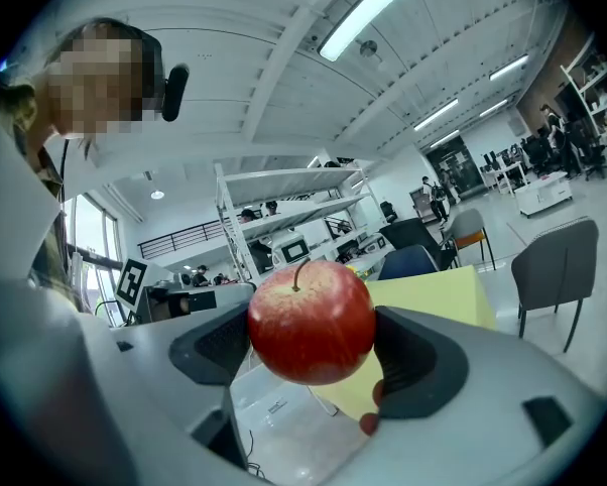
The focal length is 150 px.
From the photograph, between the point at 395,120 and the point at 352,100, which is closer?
the point at 352,100

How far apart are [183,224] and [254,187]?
6.30 meters

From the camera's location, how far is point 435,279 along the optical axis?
0.53 meters

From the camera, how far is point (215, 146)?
5.166 ft

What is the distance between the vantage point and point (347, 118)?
88.97 inches

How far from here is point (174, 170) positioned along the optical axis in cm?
368.7

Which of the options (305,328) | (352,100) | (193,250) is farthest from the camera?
(193,250)

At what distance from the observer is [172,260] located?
17.708 feet

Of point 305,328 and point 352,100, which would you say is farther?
point 352,100

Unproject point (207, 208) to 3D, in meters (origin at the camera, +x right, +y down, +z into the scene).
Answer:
(-4.401, -1.528, 6.213)

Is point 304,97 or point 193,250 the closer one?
point 304,97

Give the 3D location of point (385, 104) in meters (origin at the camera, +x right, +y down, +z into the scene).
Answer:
(1.396, -2.368, 1.802)

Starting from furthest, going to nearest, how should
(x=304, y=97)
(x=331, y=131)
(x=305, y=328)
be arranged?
(x=331, y=131), (x=304, y=97), (x=305, y=328)

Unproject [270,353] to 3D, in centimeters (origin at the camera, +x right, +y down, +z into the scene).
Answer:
(-1.7, 5.7, 6.9)

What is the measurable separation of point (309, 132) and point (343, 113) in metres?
0.71

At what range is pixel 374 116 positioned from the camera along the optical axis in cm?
210.1

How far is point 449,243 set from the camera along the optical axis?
130.1 cm

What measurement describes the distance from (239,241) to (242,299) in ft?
3.15

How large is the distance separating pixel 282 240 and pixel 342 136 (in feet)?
9.06

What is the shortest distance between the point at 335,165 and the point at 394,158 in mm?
3722

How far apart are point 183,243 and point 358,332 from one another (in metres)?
7.78

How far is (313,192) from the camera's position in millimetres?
2429

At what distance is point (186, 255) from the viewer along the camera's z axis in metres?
5.71
